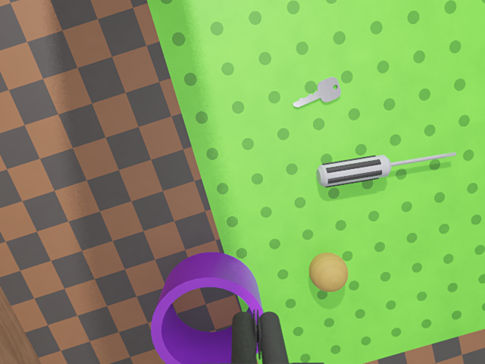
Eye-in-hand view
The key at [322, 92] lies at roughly 10.3 inches from the camera.
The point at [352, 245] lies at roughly 11.6 inches from the camera.
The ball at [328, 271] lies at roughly 10.3 inches from the camera.
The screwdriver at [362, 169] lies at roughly 10.2 inches from the camera.
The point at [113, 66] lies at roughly 9.9 inches from the camera.
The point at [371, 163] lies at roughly 10.2 inches from the camera.
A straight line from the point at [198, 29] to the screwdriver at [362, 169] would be 7.0 inches long.
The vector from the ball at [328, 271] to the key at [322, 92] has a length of 6.0 inches.
